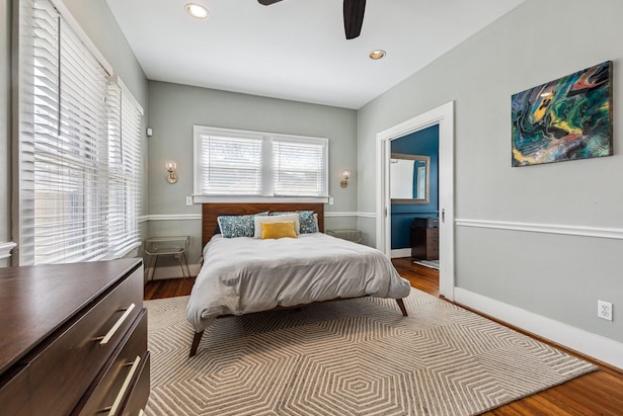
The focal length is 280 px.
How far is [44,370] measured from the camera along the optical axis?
1.58ft

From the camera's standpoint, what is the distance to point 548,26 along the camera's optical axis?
6.81 feet

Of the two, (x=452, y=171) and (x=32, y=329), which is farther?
(x=452, y=171)

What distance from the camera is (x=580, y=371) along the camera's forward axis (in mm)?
1661

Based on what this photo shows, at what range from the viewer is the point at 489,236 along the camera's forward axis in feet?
8.38

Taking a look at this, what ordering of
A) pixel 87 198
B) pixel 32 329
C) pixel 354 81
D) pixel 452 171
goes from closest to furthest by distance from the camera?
1. pixel 32 329
2. pixel 87 198
3. pixel 452 171
4. pixel 354 81

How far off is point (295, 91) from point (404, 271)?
10.3 feet

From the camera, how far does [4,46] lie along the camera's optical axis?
3.91ft

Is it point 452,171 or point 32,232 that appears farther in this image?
point 452,171

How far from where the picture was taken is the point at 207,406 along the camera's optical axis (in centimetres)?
142

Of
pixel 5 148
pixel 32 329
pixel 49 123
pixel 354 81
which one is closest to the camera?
pixel 32 329

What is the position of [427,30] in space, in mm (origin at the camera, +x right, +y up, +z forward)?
(1097, 1667, 2608)

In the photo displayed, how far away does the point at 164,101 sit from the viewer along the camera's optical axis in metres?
3.79

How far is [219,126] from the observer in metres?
4.02

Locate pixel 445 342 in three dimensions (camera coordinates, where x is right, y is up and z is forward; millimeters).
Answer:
(985, -993, 2030)

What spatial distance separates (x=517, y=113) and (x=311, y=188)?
9.45 feet

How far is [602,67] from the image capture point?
5.79 feet

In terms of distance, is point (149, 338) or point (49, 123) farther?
point (149, 338)

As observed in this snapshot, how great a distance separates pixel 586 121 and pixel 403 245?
3697 mm

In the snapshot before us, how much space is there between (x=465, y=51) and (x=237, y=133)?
2971 millimetres

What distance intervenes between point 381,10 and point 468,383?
2.78 m

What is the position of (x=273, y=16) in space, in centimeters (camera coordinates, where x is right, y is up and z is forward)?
(-33, 167, 243)

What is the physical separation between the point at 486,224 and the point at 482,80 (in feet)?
4.43
